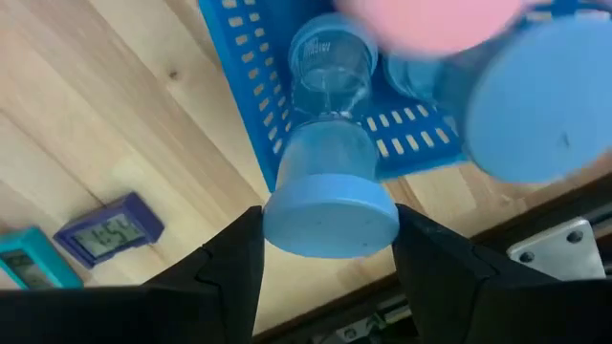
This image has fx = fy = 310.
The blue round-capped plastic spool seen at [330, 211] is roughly four centimetres across.
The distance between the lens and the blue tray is thirteen centimetres.
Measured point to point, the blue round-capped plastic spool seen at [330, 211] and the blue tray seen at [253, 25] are nine centimetres apart.
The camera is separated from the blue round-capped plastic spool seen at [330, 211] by nine centimetres.
